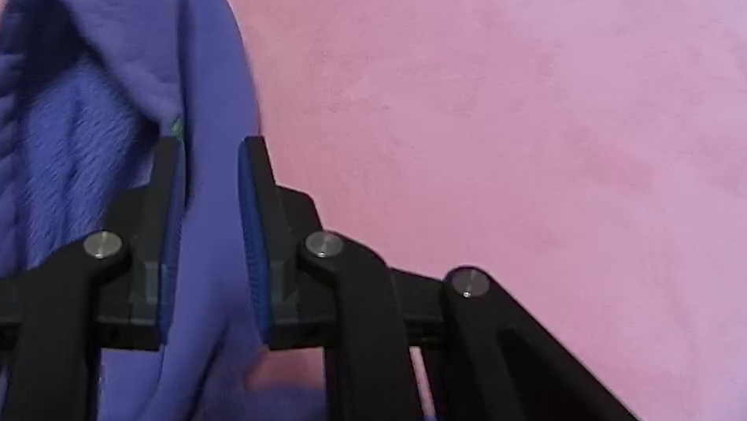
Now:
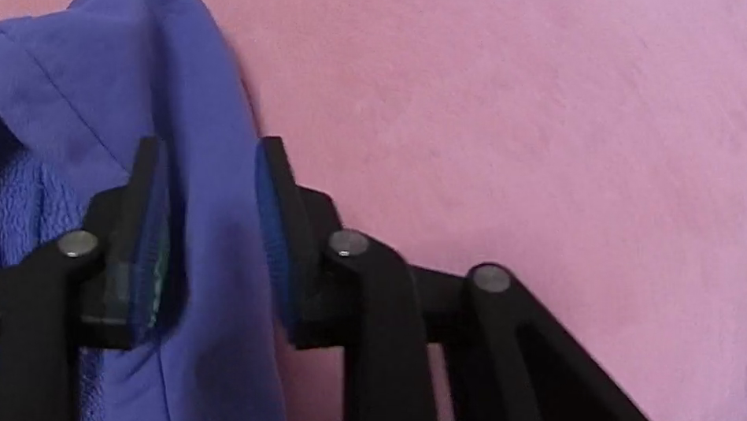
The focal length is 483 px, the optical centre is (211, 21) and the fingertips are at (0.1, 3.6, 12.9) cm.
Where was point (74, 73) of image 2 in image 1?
[128, 6]
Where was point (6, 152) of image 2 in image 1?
[49, 74]
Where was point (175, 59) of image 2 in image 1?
[193, 23]
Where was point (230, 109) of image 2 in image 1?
[231, 61]
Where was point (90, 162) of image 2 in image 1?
[137, 66]
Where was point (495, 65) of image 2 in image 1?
[434, 51]
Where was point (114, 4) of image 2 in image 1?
out of view
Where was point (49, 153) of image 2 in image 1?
[109, 52]
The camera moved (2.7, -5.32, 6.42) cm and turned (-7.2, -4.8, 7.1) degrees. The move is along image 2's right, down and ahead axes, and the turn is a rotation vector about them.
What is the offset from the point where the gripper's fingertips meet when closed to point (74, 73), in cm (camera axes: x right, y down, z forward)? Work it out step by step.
Match in image 1: (128, 6)
Lens distortion: small
Corrected for the turn = (128, 6) rotated by (7.2, 4.8, -7.1) degrees = (163, -47)
Shift in y = -47 − 73 = -120 px
Pixels from centre = -47 − 21 = -68 px
Depth = (focal length × move down − pixels from centre × move ahead) / shift = (483 × (-5.32) − (-68) × 6.42) / (-120) = (-2569.56 − (-436.56)) / (-120) = -2133 / (-120) = 17.8 cm
Right of the camera ≈ -5.2 cm
Down from the camera ≈ 2.0 cm
From the fingertips = (right, down, depth) − fingertips = (-5.2, 2.0, 17.8) − (0.1, 3.6, 12.9) = (-5.3, -1.6, 4.9) cm
Between the fingers? no
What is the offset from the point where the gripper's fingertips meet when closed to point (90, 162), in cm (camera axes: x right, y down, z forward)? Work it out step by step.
Match in image 1: (137, 66)
Lens distortion: small
Corrected for the turn = (137, 66) rotated by (7.2, 4.8, -7.1) degrees = (180, 11)
Shift in y = 11 − 162 = -151 px
Pixels from centre = 11 − 21 = -10 px
Depth = (focal length × move down − pixels from centre × move ahead) / shift = (483 × (-5.32) − (-10) × 6.42) / (-151) = (-2569.56 − (-64.2)) / (-151) = -2505.36 / (-151) = 16.6 cm
Right of the camera ≈ -4.4 cm
Down from the camera ≈ 5.1 cm
From the fingertips = (right, down, depth) − fingertips = (-4.4, 5.1, 16.6) − (0.1, 3.6, 12.9) = (-4.5, 1.5, 3.7) cm
Between the fingers? no
